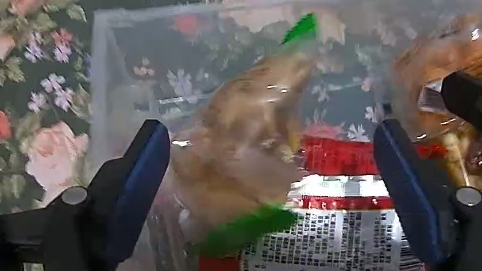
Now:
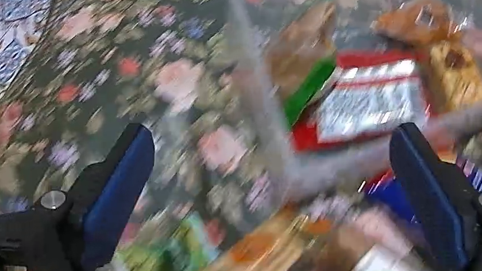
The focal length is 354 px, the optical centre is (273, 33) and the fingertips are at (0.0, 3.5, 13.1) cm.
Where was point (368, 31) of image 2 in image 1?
[356, 85]
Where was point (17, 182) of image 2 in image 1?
out of view
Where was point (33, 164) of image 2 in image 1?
out of view
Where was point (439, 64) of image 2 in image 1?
[455, 163]
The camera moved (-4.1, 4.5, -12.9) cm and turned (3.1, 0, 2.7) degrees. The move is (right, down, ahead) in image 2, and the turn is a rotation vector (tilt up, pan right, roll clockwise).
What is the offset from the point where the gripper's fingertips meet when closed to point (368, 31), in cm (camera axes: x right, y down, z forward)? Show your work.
In image 1: (356, 85)
Lens distortion: small
Without the rotation = (356, 85) rotated by (-3.1, 0, -2.7) degrees = (360, 101)
Disparity in y = 101 - 31 = 70 px
Pixels from centre = 101 - 33 = 68 px
Depth = (focal length * move down - pixels from centre * move ahead) / disparity = (354 * 4.5 - 68 * (-12.9)) / 70 = (1593 - (-877.2)) / 70 = 2470.2 / 70 = 35.3 cm
Right of the camera: about 9.7 cm
Down from the camera: about -0.2 cm
Offset = (right, down, depth) - fingertips = (9.7, -0.2, 35.3) - (0.0, 3.5, 13.1) = (9.7, -3.7, 22.2) cm
Would the fingertips close on that exact spot? no
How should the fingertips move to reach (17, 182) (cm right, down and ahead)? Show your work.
In image 1: out of view, so can't triangulate
Depth: about 22.8 cm
Right of the camera: about -22.3 cm
Down from the camera: about 13.0 cm
Offset = (right, down, depth) - fingertips = (-22.3, 13.0, 22.8) - (0.0, 3.5, 13.1) = (-22.3, 9.5, 9.7) cm
Would the fingertips close on that exact spot? no
